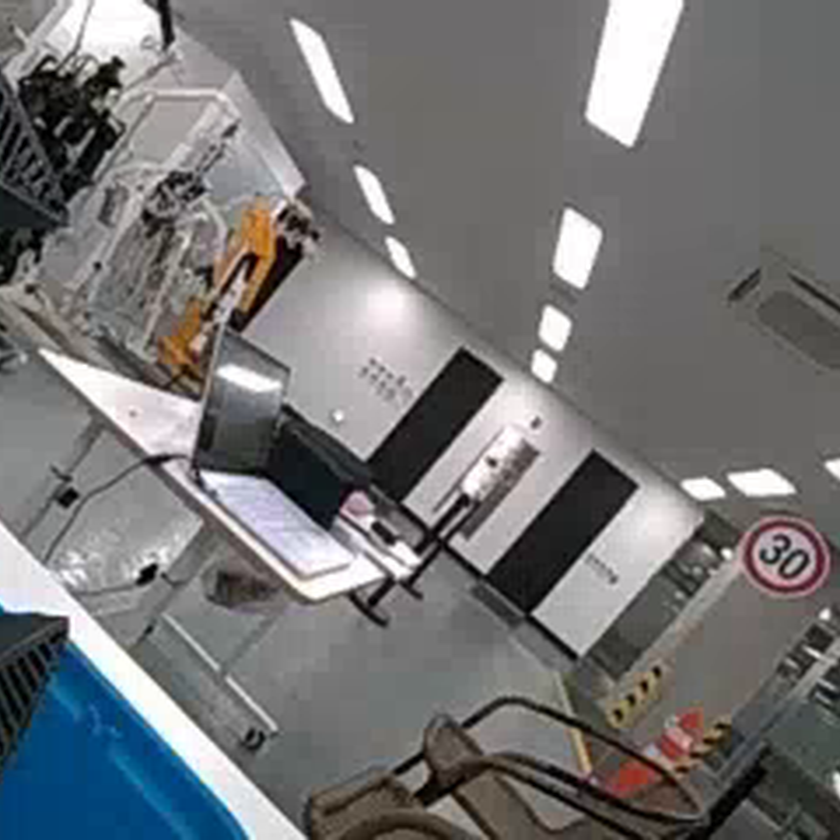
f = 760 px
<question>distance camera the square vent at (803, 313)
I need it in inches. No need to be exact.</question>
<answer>Somewhere near 148 inches.</answer>
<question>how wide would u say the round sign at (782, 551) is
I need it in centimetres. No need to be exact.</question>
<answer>Approximately 48 centimetres.</answer>
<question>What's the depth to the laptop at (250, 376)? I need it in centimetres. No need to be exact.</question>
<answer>132 centimetres.</answer>
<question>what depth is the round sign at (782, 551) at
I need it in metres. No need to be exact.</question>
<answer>Approximately 4.29 metres.</answer>
